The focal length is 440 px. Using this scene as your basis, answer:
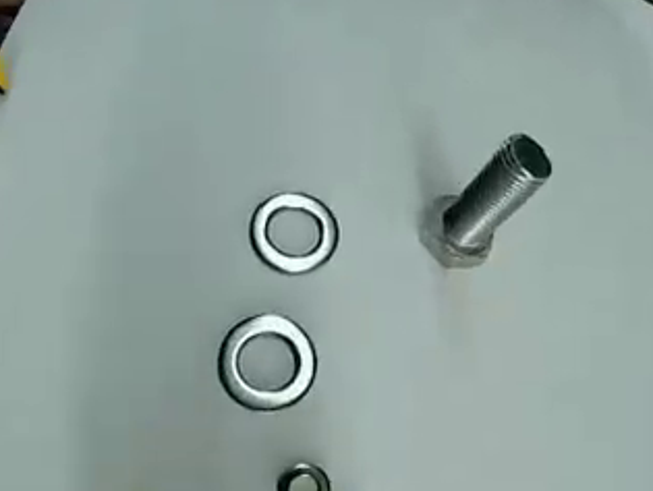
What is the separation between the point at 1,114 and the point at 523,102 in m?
0.30

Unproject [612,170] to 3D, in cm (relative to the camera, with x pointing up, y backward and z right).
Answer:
(5.5, -23.8, 18.6)

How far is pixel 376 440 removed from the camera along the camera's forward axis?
151 mm

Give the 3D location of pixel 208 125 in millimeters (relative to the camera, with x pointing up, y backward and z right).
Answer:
(58, -195, -53)

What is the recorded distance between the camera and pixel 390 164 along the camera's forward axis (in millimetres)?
201

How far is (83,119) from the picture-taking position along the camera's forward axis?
0.618 ft

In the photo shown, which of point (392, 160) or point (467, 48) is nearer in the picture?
point (392, 160)

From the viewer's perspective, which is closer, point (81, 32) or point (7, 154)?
point (7, 154)

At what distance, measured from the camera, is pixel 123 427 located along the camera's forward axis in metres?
0.14

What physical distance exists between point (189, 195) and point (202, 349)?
66 millimetres

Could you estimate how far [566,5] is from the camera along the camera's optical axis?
0.33 metres

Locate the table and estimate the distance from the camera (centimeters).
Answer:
[560, 440], 16.3 centimeters

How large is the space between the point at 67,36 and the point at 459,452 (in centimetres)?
30.4

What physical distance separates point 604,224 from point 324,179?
16.3 centimetres

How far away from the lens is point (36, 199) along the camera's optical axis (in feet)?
0.55

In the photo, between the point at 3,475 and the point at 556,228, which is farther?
the point at 556,228

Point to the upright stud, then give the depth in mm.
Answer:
(490, 201), 149 mm

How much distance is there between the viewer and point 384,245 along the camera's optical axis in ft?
0.60

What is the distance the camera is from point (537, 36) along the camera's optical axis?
283 millimetres
